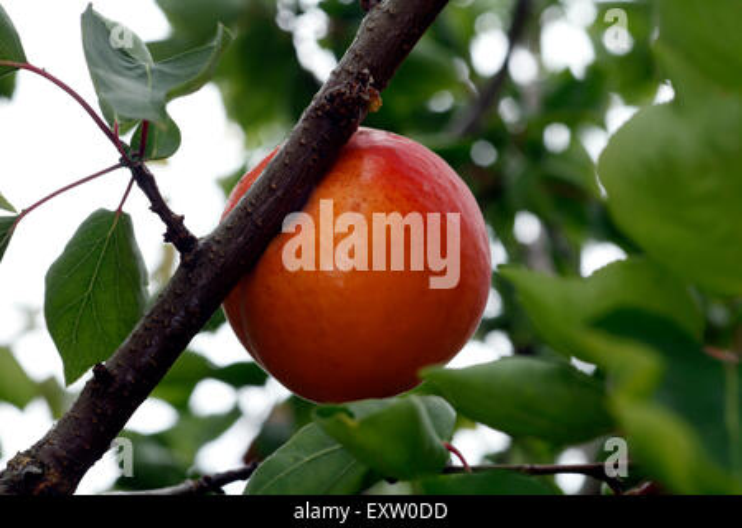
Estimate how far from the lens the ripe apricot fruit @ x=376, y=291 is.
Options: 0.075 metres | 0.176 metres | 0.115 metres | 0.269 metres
0.269 metres
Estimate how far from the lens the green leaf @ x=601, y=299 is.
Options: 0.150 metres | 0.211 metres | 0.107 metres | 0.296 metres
0.211 metres
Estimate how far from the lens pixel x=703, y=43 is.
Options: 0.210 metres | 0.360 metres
0.210 metres
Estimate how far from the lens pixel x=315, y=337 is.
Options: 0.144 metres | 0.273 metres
0.273 metres
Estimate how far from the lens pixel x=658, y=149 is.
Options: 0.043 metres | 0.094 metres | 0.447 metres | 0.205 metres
0.205 metres
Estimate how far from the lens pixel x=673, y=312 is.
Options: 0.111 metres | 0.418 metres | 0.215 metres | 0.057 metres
0.215 metres
